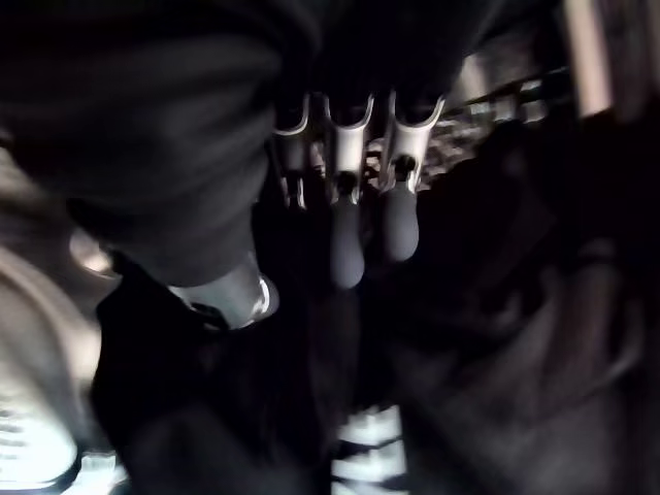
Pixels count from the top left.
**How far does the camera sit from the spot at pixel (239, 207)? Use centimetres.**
7.3 centimetres.

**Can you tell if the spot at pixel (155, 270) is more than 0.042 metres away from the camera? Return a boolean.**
True

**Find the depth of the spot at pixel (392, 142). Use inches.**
4.3 inches.

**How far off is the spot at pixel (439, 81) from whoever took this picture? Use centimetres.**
8.7 centimetres.

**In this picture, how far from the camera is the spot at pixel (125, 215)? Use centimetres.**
6.1 centimetres.

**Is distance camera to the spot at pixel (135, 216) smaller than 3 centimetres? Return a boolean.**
False

